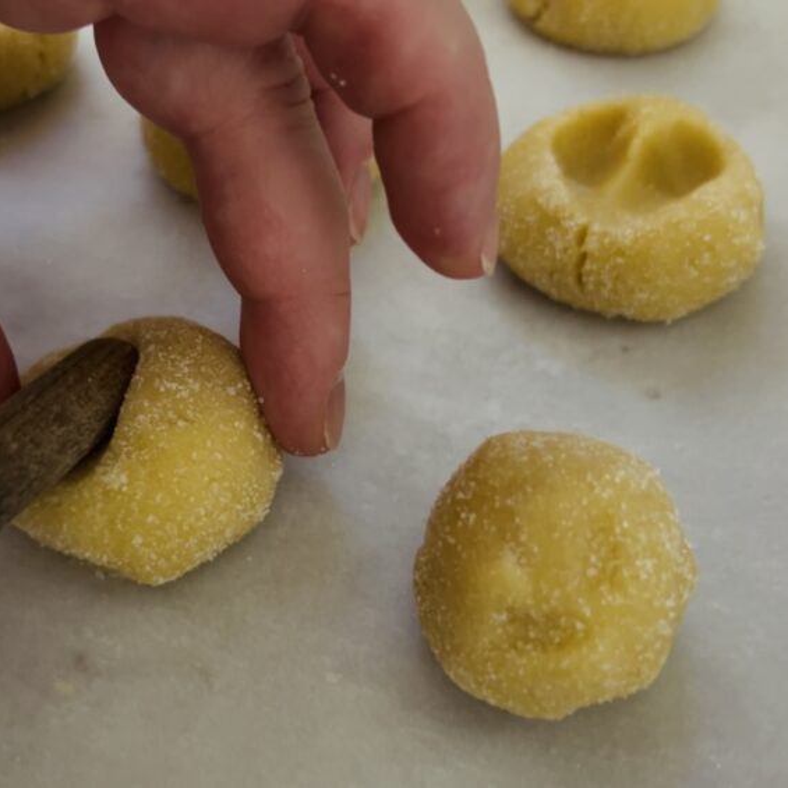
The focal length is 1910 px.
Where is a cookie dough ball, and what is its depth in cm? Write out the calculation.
Pixel: (554, 572)
Edges: (527, 716), (576, 435)
Span in the image = sqrt((576 - 527)**2 + (716 - 435)**2) = 285 px
Physical span ~ 3.9 cm
Depth = focal length * physical span / span in the image = 1910 * 3.9 / 285 = 26.1 cm
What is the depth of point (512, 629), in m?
0.261
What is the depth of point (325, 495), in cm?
29.2
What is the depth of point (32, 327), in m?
0.316
